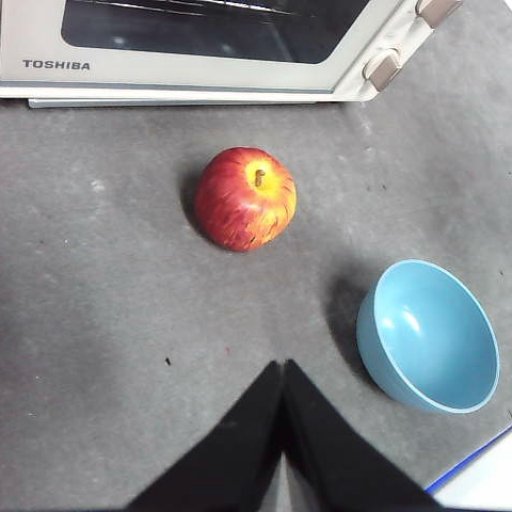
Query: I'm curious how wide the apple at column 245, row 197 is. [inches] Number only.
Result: 2.8
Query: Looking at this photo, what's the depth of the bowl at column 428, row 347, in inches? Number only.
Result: 16.7
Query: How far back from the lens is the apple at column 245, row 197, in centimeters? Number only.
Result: 33.7
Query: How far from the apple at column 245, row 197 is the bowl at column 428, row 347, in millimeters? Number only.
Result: 213
